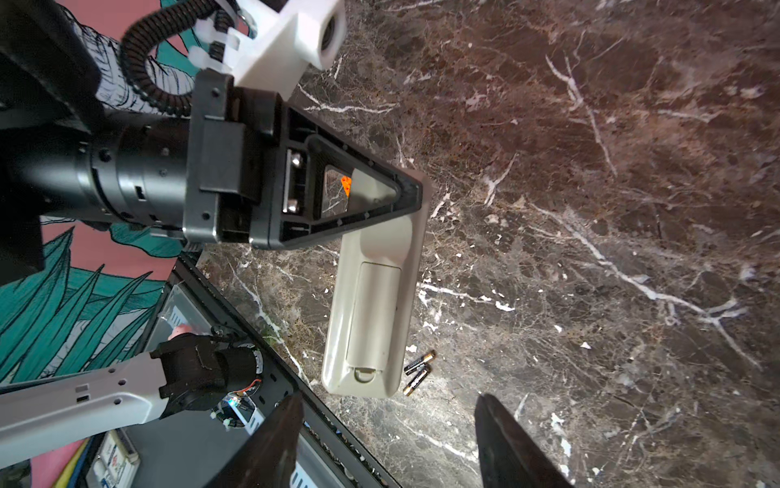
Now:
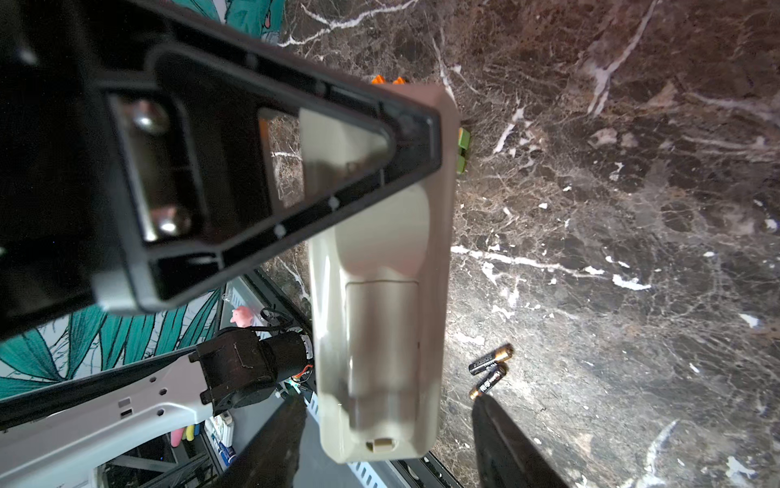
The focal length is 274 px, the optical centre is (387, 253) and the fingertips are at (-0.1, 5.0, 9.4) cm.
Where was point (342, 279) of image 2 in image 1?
[360, 260]
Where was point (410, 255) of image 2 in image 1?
[399, 253]
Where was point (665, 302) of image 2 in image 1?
[521, 319]
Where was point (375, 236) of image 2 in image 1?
[382, 240]
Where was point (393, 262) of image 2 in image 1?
[389, 255]
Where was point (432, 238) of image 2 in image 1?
[412, 245]
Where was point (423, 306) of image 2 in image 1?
[402, 284]
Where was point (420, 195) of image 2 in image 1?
[408, 221]
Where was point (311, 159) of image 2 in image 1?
[354, 193]
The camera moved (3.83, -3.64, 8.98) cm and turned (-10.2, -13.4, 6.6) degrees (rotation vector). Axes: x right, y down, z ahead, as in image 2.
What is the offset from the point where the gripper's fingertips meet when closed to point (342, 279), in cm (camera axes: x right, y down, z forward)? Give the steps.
In image 1: (360, 260)
Lens distortion: small
Corrected for the turn = (360, 260) rotated by (10.2, 13.4, -6.6) degrees = (423, 210)
Parallax in x = 423 - 342 = 81 px
Pixels from centre = 423 - 387 = 36 px
Depth = (focal length * move right - pixels from centre * move ahead) / parallax = (274 * 3.83 - 36 * 8.98) / 81 = (1049.42 - 323.28) / 81 = 726.14 / 81 = 9.0 cm
Right of the camera = (x - centre x) * depth / focal length = (342 - 387) * 9.0 / 274 = -1.5 cm
Down from the camera = (y - centre y) * depth / focal length = (279 - 253) * 9.0 / 274 = 0.9 cm
From the fingertips = (right, down, depth) - fingertips = (-1.5, 0.9, 9.0) - (-0.1, 5.0, 9.4) = (-1.4, -4.1, -0.4) cm
If I closed now, would that point be between the fingertips? no
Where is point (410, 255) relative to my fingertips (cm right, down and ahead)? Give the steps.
In image 1: (399, 253)
Lens distortion: small
Corrected for the turn = (399, 253) rotated by (10.2, 13.4, -6.6) degrees = (463, 197)
Parallax in y = 197 - 255 = -58 px
Pixels from centre = 197 - 253 = -56 px
Depth = (focal length * move down - pixels from centre * move ahead) / parallax = (274 * (-3.64) - (-56) * 8.98) / (-58) = (-997.36 - (-502.88)) / (-58) = -494.48 / (-58) = 8.5 cm
Right of the camera = (x - centre x) * depth / focal length = (410 - 387) * 8.5 / 274 = 0.7 cm
Down from the camera = (y - centre y) * depth / focal length = (255 - 253) * 8.5 / 274 = 0.1 cm
From the fingertips = (right, down, depth) - fingertips = (0.7, 0.1, 8.5) - (-0.1, 5.0, 9.4) = (0.8, -4.9, -0.9) cm
If I closed now, would that point be between the fingertips? no
